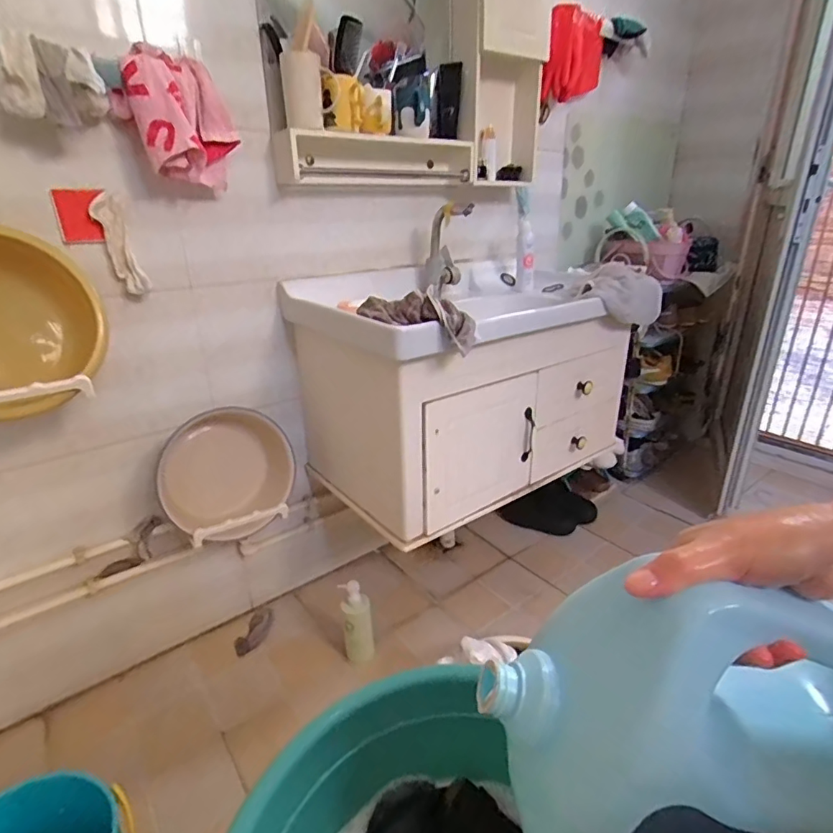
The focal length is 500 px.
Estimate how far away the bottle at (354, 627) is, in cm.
120.2
